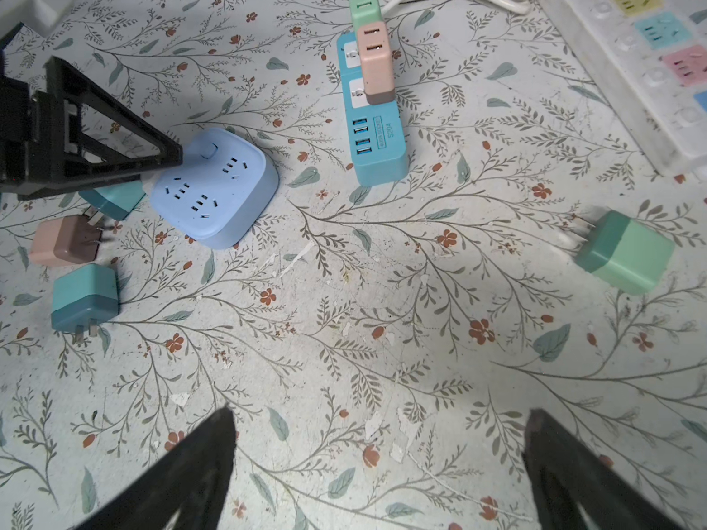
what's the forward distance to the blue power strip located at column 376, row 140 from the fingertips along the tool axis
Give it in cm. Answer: 22.0 centimetres.
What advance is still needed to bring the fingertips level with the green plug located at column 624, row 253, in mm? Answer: 124 millimetres.
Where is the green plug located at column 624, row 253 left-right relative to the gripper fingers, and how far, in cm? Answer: Right by 17.2 centimetres.
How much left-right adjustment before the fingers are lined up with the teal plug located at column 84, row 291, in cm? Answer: Left by 25.4 centimetres.
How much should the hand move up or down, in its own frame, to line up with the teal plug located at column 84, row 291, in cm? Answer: Down by 6.1 centimetres.
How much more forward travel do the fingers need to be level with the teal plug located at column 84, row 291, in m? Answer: 0.162 metres.
